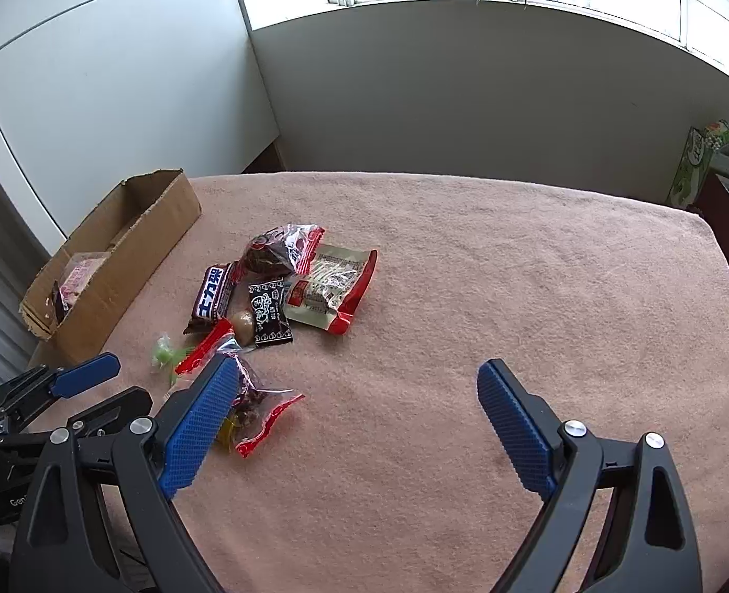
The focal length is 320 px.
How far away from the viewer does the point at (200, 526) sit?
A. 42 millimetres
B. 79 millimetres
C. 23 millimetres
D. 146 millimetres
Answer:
D
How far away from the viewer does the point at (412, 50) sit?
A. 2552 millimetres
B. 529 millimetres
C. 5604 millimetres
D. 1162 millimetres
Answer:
B
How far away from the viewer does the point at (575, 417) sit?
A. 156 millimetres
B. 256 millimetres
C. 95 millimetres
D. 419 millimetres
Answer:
A
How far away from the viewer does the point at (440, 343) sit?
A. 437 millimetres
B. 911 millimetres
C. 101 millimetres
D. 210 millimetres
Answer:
D
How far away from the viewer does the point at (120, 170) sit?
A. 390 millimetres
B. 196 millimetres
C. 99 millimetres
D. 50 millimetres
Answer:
A
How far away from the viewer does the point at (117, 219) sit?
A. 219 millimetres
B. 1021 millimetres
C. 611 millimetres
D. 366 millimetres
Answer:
D
